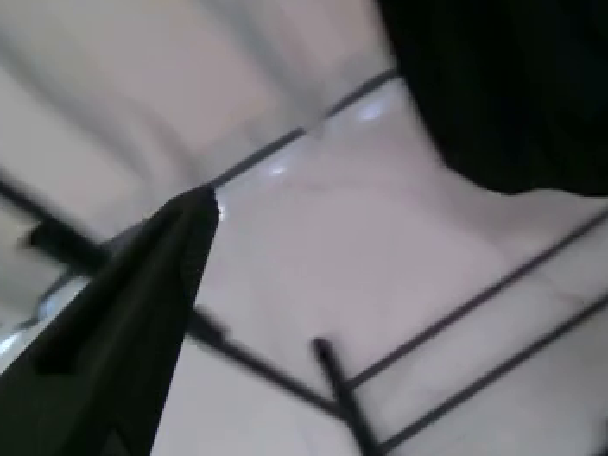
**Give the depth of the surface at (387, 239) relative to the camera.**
127 centimetres.

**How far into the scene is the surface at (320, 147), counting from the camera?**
153 centimetres.

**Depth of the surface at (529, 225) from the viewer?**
112 centimetres.

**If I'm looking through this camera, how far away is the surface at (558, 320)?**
100 centimetres.

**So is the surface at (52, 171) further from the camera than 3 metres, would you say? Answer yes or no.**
No.

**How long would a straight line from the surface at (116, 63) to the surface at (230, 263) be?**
54 centimetres.

